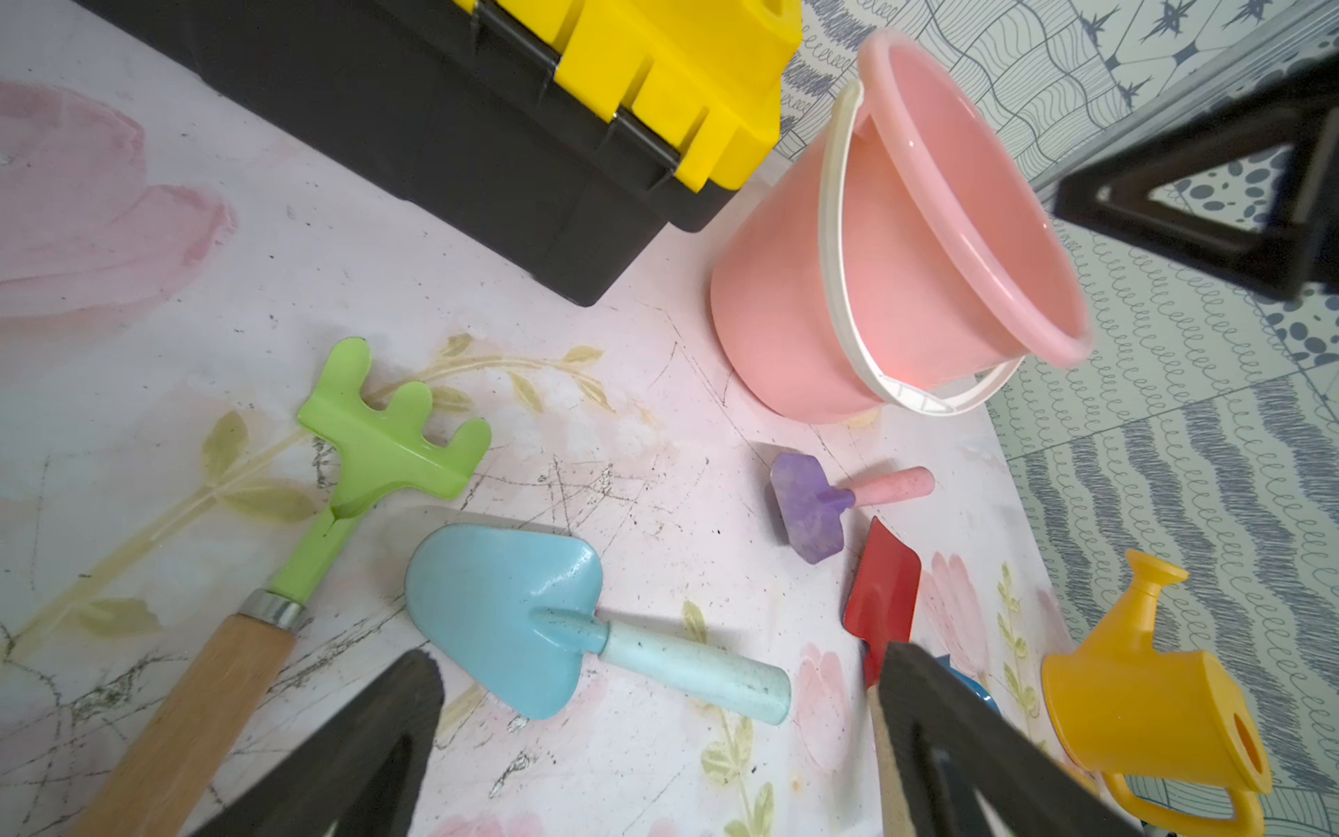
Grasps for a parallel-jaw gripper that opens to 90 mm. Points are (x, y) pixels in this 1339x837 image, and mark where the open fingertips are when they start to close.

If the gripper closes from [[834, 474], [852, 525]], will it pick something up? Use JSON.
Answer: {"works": true}

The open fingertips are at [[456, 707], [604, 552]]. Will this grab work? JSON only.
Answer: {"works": true}

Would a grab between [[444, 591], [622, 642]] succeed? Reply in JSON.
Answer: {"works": false, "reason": "too_narrow"}

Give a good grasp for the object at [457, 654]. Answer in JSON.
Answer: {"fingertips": [[616, 686], [630, 615]]}

